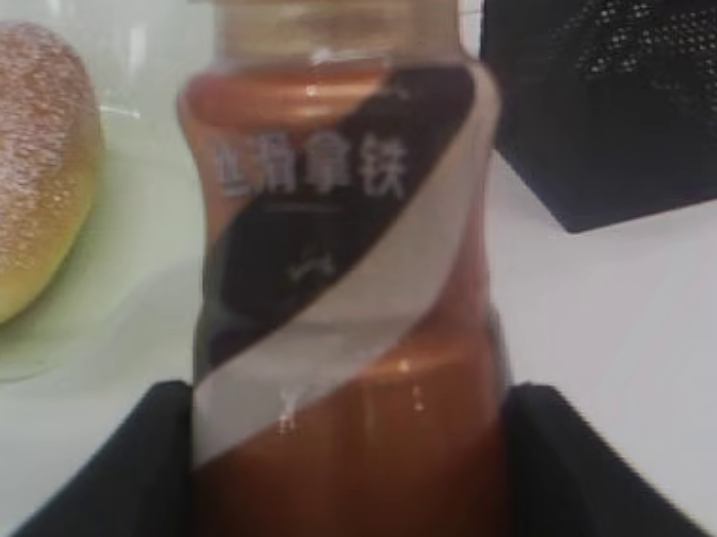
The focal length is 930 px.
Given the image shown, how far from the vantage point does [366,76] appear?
8.7 cm

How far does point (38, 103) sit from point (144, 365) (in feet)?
0.299

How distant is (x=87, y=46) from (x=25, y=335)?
0.398 ft

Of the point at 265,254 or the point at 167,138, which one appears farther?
the point at 167,138

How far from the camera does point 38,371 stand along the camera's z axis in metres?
0.251

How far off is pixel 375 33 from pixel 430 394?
0.036 metres

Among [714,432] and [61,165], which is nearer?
[714,432]

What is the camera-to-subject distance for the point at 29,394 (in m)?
0.238

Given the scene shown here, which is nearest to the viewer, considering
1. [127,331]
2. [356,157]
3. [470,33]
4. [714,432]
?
[356,157]

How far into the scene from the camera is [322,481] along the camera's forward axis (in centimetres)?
9.1

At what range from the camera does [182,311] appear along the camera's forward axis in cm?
26.1

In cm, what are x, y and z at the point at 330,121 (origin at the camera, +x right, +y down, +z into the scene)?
(-0.3, -1.4, 8.5)

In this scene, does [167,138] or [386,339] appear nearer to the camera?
[386,339]

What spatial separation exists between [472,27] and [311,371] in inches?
12.57

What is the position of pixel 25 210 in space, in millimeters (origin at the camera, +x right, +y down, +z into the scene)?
(-95, -17, 265)

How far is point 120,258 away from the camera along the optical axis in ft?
0.944

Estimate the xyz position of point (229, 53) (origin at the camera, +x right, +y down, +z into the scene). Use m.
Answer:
(-0.013, -0.022, 0.092)

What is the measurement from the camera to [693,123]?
11.74 inches

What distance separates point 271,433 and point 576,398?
15.9 cm

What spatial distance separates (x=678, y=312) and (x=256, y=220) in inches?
7.74

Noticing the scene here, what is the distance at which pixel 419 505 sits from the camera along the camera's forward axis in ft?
0.307

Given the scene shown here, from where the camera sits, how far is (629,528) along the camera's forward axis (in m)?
0.087

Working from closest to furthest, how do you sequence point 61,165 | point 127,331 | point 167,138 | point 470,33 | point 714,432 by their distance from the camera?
point 714,432 < point 127,331 < point 61,165 < point 167,138 < point 470,33
